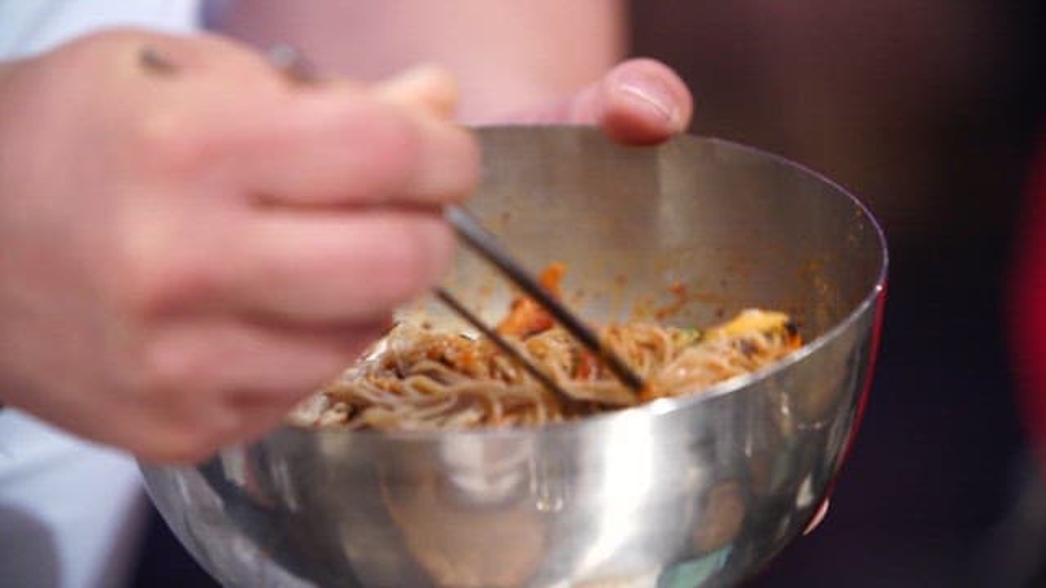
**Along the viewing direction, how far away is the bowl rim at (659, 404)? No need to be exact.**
The distance from the camera to the bowl rim at (659, 404) comes out to 0.56 metres.

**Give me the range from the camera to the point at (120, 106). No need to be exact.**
The distance from the camera to the point at (120, 106) is 0.49 metres.

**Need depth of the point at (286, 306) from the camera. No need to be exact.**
Seen from the camera, the point at (286, 306) lies at a depth of 0.49 metres.

